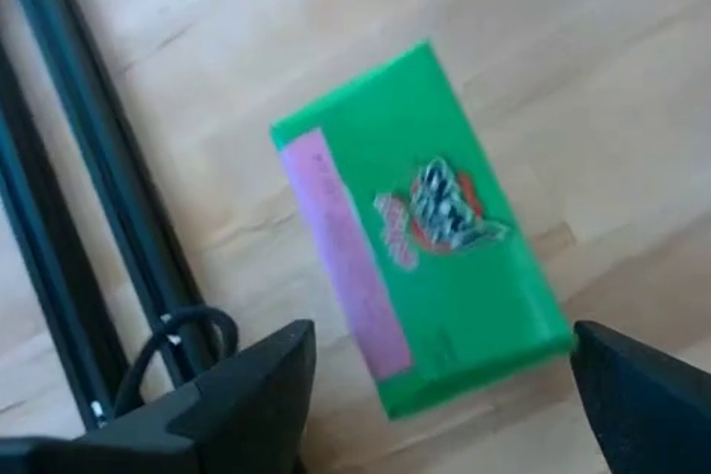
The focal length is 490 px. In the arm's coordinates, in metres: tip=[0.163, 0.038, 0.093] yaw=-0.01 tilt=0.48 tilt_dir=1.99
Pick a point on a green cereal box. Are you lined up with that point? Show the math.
Green cereal box: pixel (418, 224)
Spot straight below the gripper: (451, 345)
Offset right in the image ~ -0.006 m
Offset up in the image ~ 0.027 m
Image right, in the arm's axes = (cos(yaw), sin(yaw)) = (cos(-0.01), sin(-0.01)) = (1.000, -0.010)
Image up, in the arm's axes = (-sin(yaw), cos(yaw)) = (0.010, 1.000)
Move = offset right * image right + offset up * image up = -0.006 * (1.000, -0.010) + 0.027 * (0.010, 1.000) = (-0.006, 0.027) m
New position = tip + move = (0.163, 0.038) + (-0.006, 0.027) = (0.157, 0.065) m
Distance to move = sqrt((-0.006)**2 + 0.027**2) = 0.028 m
Lined up (within 0.02 m)? 0.028 >= 0.02, so no
